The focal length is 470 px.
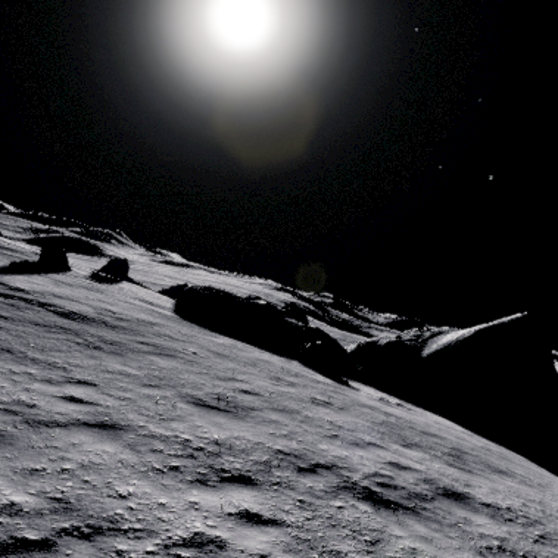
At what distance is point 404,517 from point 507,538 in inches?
66.9

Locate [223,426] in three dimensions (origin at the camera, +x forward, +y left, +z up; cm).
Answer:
(827, 98, -269)

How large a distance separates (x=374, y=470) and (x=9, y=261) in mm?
21565

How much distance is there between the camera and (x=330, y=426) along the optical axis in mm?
9866

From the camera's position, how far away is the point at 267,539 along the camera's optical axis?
4.84 metres

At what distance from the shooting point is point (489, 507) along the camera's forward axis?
292 inches

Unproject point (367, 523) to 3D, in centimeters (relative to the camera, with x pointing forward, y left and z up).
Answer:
(576, -117, -328)

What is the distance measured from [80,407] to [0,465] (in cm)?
238

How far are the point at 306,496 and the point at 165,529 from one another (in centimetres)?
224

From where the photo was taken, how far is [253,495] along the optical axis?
5.87 meters

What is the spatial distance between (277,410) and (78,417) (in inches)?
168

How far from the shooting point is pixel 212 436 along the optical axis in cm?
763

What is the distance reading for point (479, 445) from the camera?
1348 cm

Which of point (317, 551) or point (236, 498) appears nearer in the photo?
point (317, 551)

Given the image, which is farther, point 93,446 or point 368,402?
point 368,402

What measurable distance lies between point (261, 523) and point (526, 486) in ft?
26.7

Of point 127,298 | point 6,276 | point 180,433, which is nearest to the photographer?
point 180,433

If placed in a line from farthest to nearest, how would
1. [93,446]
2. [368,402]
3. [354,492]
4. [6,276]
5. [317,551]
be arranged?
[6,276] → [368,402] → [354,492] → [93,446] → [317,551]

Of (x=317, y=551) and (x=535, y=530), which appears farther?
(x=535, y=530)

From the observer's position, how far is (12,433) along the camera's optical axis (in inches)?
243

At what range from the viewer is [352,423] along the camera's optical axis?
1071 cm

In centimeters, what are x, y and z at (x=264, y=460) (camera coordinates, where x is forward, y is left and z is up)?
(714, 22, -289)

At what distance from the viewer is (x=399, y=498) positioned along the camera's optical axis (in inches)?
271
